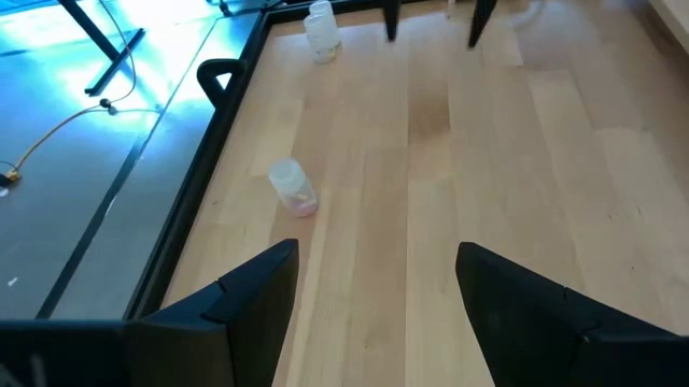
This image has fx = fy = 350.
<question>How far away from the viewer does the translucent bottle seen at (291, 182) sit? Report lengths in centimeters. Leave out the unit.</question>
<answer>32.8</answer>
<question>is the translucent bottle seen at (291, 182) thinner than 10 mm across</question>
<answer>no</answer>
